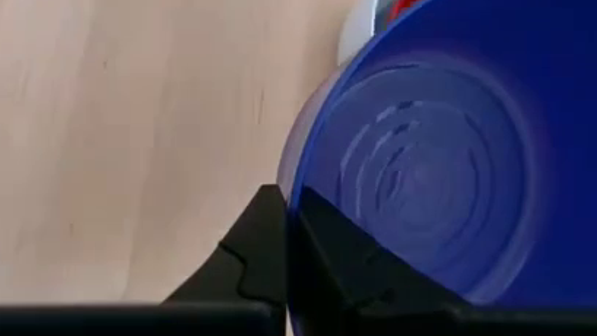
**camera to point 454,15 distance pls
Reply in plain English.**
The depth at point 454,15 is 132mm.

**What's the depth of point 479,142 in this frame? Reply in plain English.**
Seen from the camera, point 479,142 lies at a depth of 158mm.

**What's the distance from my viewpoint to point 226,197? Reply in plain English.**
The distance from the camera to point 226,197 is 290mm.

**How far off is point 76,202 from whoever took this picture? Reply in plain English.**
Point 76,202 lies at roughly 243mm from the camera.

